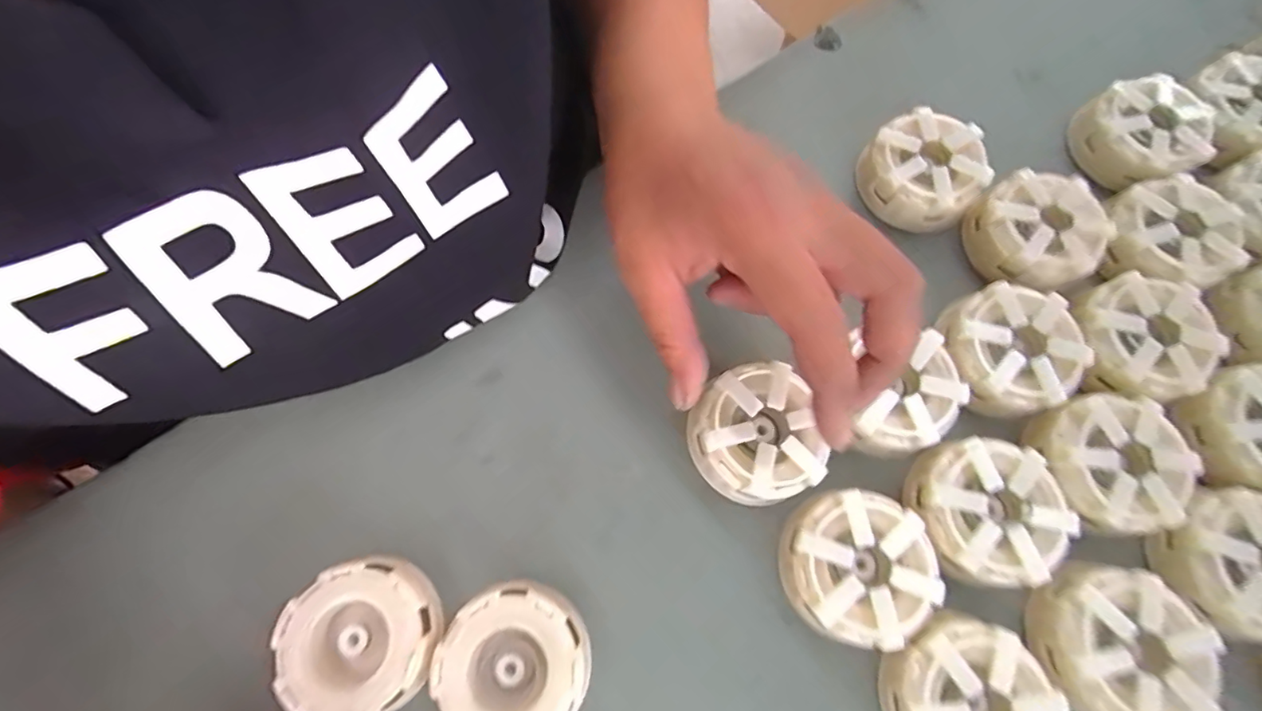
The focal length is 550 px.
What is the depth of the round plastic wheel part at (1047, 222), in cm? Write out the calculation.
Opposite edges: (960, 231), (1115, 231)
Real span ≈ 8.0 cm
Span in the image = 1115 − 960 = 155 px
Distance from the camera = focal length × real span ÷ span in the image = 550 × 8.0 ÷ 155 = 28.4 cm
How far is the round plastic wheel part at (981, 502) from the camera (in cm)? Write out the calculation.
Opposite edges: (902, 502), (1067, 503)
Real span ≈ 7.4 cm
Span in the image = √((1067 − 902)² + (503 − 502)²) = 165 px
Distance from the camera = focal length × real span ÷ span in the image = 550 × 7.4 ÷ 165 = 24.7 cm
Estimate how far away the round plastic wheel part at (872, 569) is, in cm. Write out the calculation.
Opposite edges: (779, 569), (940, 570)
Real span ≈ 7.0 cm
Span in the image = √((940 − 779)² + (570 − 569)²) = 161 px
Distance from the camera = focal length × real span ÷ span in the image = 550 × 7.0 ÷ 161 = 23.9 cm
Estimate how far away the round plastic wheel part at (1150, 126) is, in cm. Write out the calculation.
Opposite edges: (1066, 132), (1214, 132)
Real span ≈ 8.2 cm
Span in the image = 1214 − 1066 = 148 px
Distance from the camera = focal length × real span ÷ span in the image = 550 × 8.2 ÷ 148 = 30.5 cm
